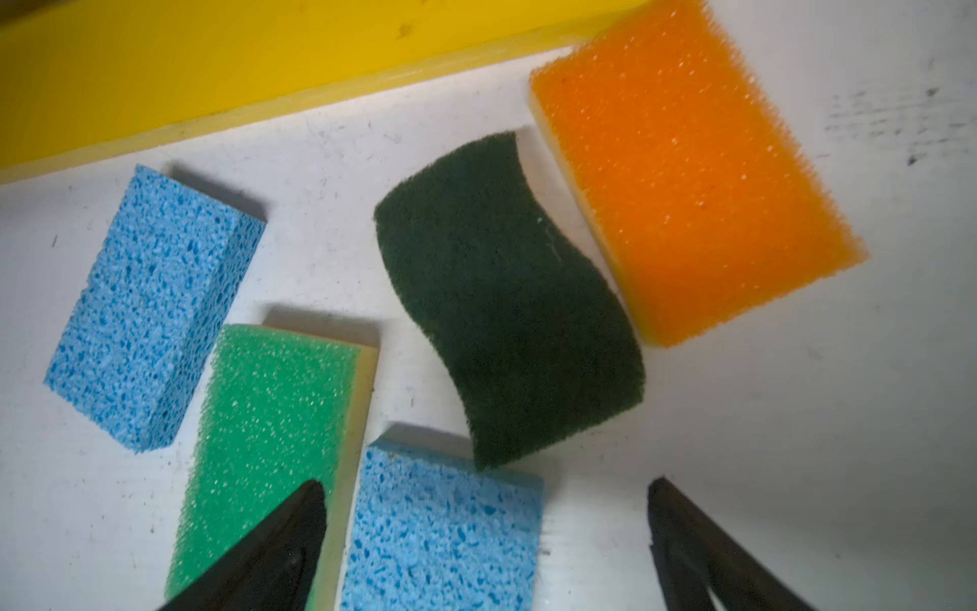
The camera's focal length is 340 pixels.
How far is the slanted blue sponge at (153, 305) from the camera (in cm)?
16.0
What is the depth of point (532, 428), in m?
0.12
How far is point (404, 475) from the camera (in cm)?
13.8
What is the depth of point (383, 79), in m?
0.17
